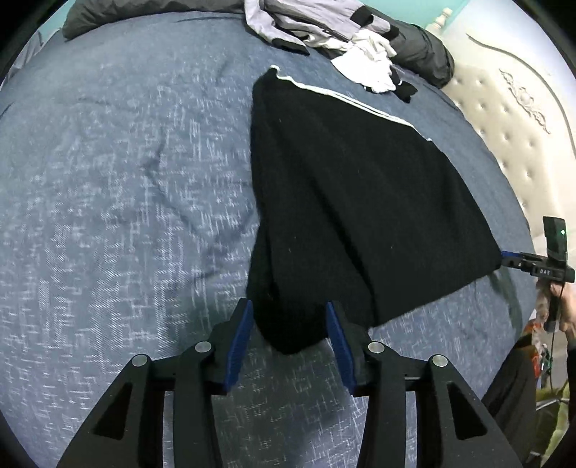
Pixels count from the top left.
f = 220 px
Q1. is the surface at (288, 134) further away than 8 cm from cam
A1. yep

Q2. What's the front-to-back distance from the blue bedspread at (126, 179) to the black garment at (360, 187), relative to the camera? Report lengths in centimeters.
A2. About 7 cm.

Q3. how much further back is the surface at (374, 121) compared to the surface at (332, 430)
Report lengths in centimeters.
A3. The gap is 16 cm.

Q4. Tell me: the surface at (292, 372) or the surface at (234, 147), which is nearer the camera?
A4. The surface at (292, 372) is nearer.

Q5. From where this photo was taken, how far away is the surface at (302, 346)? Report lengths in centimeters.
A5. That's 14 cm.

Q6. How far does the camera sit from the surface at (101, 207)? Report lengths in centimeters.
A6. Roughly 12 cm from the viewpoint.

